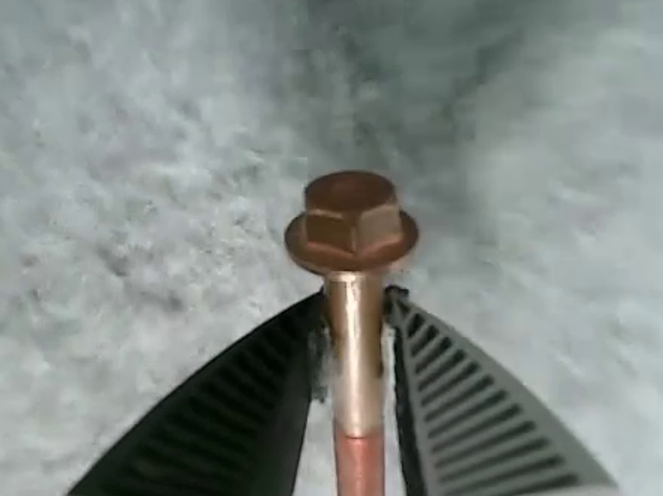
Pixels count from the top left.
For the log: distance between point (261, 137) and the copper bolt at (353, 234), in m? Around 0.040 meters.
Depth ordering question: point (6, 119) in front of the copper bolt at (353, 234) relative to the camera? no
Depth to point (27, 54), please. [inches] Its depth is about 5.2 inches.
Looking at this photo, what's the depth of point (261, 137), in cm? The camera is 13.8 centimeters from point (261, 137).
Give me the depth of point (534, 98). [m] About 0.132 meters from the camera.
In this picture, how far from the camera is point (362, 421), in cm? I'd estimate 13.3 centimeters.
